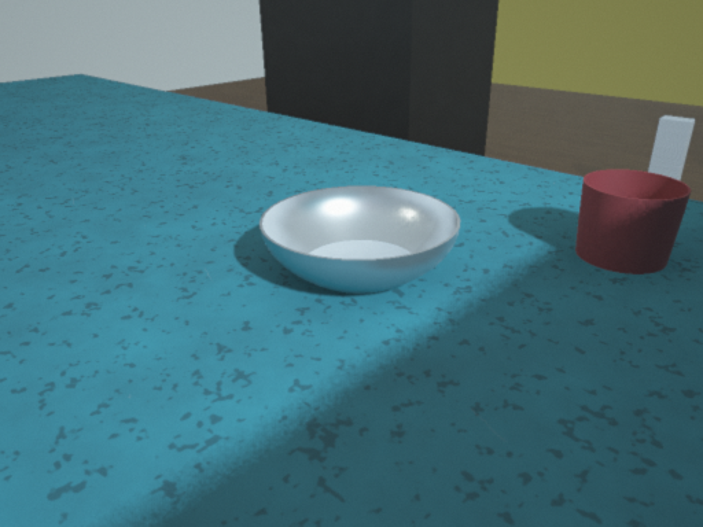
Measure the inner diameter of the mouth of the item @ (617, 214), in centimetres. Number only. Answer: 7.0
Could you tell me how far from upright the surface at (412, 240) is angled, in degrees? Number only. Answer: 51
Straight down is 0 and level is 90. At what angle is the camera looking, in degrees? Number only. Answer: 64
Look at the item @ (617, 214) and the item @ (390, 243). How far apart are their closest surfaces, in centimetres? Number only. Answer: 9.9
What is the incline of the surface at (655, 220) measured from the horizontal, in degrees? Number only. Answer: 87
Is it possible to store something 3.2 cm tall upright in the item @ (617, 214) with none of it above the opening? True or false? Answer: True
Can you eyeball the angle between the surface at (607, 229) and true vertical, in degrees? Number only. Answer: 3
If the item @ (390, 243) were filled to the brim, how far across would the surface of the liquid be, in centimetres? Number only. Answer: 14.0
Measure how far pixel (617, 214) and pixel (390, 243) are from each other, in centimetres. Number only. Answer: 16.8
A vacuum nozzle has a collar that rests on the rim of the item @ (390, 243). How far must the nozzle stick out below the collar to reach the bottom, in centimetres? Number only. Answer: 3.7
